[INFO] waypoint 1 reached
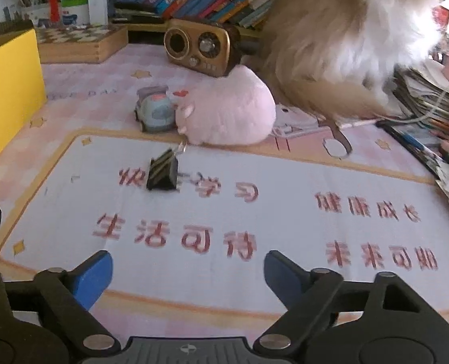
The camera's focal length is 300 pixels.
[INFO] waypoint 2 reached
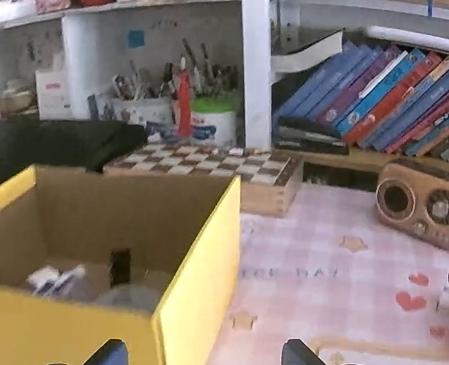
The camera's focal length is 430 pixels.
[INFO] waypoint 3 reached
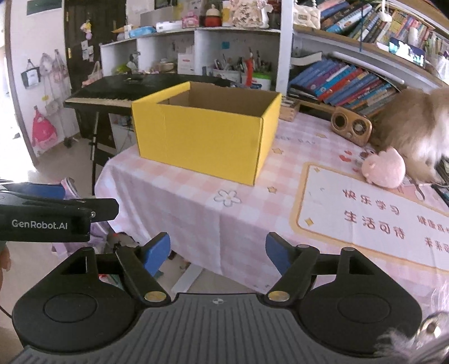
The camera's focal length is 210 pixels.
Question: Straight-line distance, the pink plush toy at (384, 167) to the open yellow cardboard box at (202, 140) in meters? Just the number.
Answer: 0.360

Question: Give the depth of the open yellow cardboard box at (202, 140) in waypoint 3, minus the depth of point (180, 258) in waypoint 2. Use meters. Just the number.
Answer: -0.121

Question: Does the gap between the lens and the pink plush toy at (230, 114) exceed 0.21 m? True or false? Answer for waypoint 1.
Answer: True.

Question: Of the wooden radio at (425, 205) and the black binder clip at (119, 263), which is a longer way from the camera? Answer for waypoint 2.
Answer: wooden radio

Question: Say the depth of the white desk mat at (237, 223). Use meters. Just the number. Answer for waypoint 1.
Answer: 0.257

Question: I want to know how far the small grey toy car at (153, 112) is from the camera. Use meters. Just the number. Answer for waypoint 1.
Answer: 0.322

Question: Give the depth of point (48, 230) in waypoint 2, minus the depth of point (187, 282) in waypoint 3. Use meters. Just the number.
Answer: -0.446

